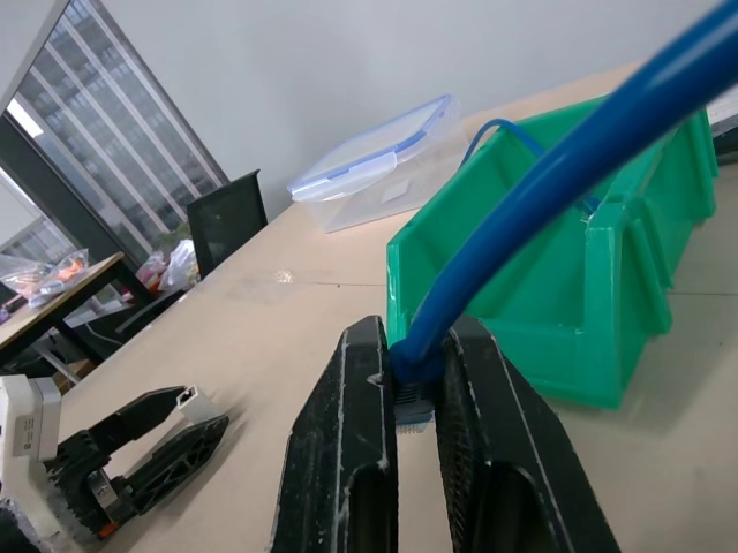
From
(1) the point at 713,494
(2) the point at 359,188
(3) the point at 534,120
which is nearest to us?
(1) the point at 713,494

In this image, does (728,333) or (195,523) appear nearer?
(728,333)

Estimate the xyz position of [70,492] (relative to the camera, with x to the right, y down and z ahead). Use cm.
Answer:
(-15.8, 11.6, 24.4)

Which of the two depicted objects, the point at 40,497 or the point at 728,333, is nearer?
the point at 728,333

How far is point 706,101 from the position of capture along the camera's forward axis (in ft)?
0.139

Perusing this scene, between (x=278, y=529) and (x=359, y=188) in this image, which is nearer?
(x=278, y=529)

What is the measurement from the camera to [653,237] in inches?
7.11

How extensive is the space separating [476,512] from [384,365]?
24 mm

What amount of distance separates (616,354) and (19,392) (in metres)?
0.283

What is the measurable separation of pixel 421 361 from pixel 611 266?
0.118 meters

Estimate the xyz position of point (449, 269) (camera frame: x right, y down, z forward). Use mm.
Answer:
(12, -1, 64)

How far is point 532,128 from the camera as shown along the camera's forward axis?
275mm

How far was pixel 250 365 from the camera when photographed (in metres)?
0.390

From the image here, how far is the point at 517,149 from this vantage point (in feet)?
0.937

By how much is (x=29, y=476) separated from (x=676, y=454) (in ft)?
0.976

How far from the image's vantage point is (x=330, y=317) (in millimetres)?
384

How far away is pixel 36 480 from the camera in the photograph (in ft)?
0.780

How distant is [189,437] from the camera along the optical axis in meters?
0.289

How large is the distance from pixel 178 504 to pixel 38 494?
7.4 centimetres

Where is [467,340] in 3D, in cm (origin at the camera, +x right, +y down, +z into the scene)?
(1.7, 1.0, 7.6)

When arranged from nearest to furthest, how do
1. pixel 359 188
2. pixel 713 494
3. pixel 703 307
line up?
pixel 713 494, pixel 703 307, pixel 359 188

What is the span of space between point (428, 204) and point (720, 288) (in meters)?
0.145

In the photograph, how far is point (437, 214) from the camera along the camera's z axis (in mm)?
257
